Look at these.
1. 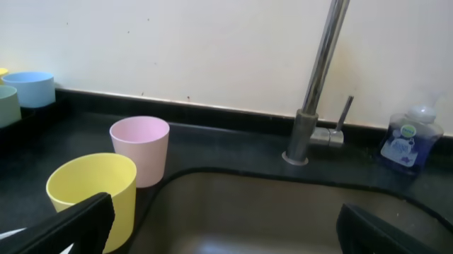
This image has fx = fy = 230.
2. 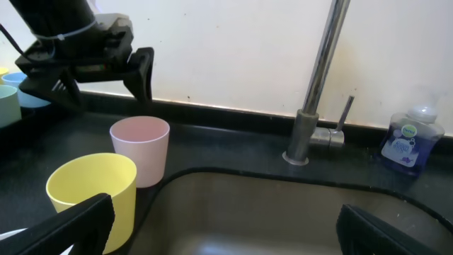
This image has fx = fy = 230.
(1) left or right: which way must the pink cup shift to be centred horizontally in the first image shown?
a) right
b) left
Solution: a
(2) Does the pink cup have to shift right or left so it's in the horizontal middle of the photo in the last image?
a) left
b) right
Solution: b
